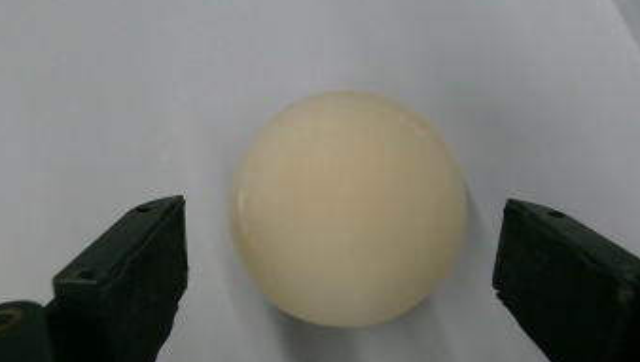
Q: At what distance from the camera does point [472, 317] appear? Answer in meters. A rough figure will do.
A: 0.14
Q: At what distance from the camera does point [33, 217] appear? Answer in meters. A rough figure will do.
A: 0.15
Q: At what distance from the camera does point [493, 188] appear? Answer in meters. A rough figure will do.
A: 0.15
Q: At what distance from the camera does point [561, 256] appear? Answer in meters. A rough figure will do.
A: 0.07
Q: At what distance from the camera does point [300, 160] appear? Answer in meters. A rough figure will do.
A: 0.11
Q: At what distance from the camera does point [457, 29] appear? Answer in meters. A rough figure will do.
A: 0.16
